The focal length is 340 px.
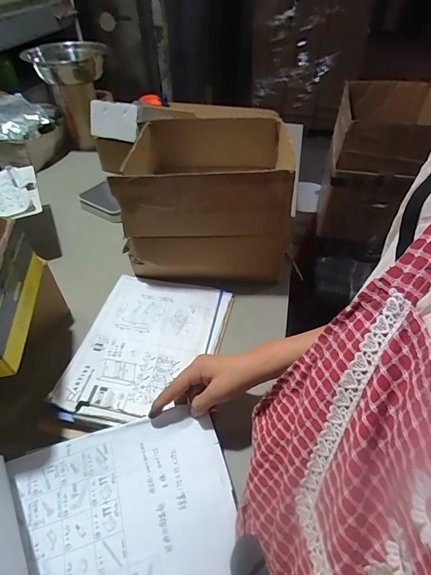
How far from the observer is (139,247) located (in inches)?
25.17

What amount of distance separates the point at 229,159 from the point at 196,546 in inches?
28.71

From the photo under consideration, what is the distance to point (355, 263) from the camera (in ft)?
3.672

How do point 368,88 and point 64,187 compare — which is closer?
point 64,187

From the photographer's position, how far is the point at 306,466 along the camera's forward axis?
0.231m

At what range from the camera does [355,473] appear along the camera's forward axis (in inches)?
7.54

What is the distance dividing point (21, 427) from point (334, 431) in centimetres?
48.6

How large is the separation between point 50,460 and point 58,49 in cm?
127.6

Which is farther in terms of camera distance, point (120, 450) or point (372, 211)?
point (372, 211)

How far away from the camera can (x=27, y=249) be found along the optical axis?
51.9 centimetres

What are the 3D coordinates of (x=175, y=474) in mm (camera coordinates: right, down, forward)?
(-51, 239, 430)

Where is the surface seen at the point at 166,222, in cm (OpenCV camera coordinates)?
(-8.7, -11.5, 60.0)

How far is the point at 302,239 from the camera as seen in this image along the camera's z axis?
144.9 cm

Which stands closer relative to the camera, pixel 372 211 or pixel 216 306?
pixel 216 306

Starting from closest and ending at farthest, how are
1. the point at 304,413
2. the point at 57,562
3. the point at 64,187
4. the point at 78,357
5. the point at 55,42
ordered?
the point at 304,413, the point at 57,562, the point at 78,357, the point at 64,187, the point at 55,42

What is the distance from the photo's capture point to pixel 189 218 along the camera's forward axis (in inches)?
23.45

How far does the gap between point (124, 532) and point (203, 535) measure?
9.4 cm

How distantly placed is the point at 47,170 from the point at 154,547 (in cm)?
103.4

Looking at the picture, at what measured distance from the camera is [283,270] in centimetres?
68.0

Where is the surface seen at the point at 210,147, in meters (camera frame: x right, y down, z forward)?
(-0.012, -0.316, 0.760)

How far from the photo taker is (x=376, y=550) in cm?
18.9

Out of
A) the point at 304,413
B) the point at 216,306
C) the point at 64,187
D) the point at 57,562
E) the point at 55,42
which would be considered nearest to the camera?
the point at 304,413

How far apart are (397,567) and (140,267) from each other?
589mm
